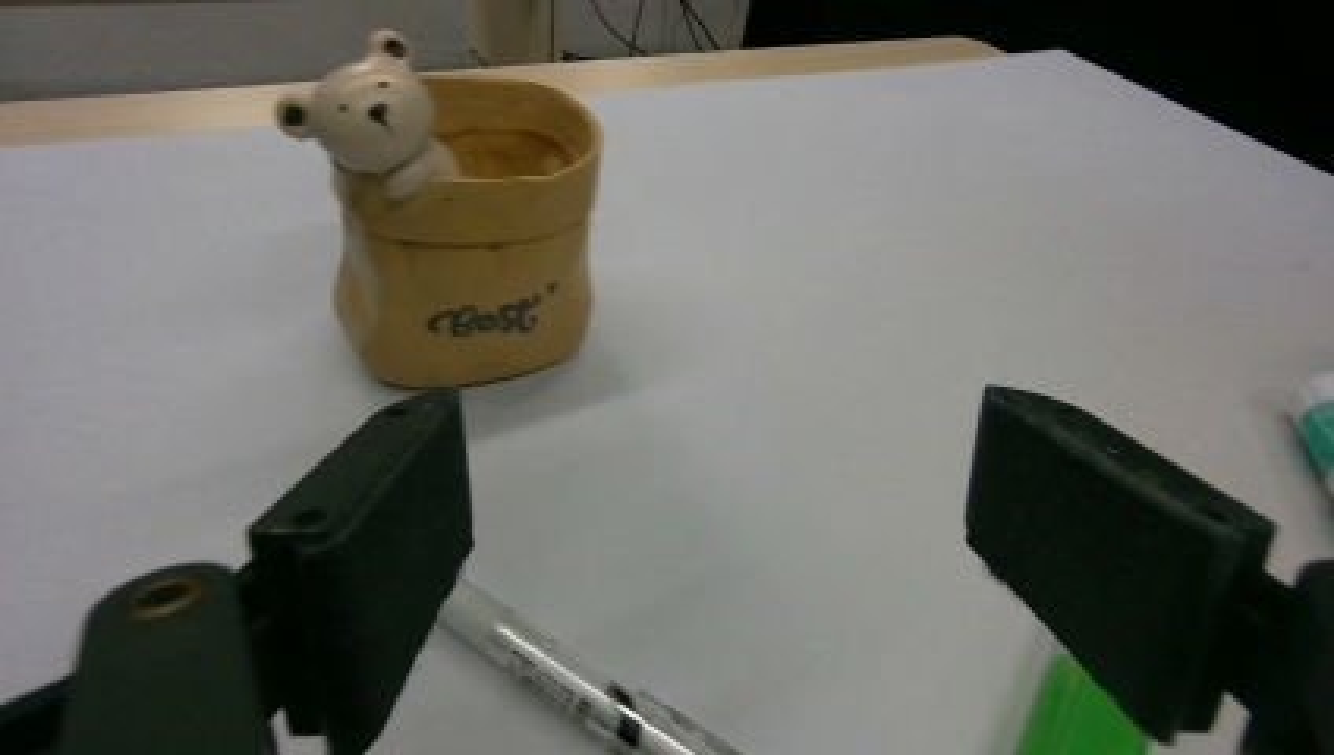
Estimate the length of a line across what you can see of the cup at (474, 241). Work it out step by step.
Real size ≈ 9.5 cm
Opposite edges: (422, 77), (518, 376)
Size in pixels = √((518 - 422)² + (376 - 77)²) = 314 px
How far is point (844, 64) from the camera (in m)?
0.559
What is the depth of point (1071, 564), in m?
0.078
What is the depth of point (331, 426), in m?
0.207
